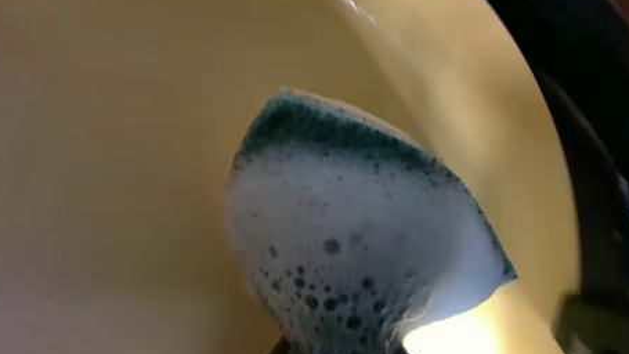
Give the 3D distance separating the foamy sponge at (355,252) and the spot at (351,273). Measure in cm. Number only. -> 0.4
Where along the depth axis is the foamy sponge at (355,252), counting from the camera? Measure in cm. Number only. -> 7.6
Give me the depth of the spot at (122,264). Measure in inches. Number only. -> 3.5
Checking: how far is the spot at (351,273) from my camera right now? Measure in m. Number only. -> 0.075
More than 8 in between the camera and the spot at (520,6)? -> nope
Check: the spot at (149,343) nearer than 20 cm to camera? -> yep
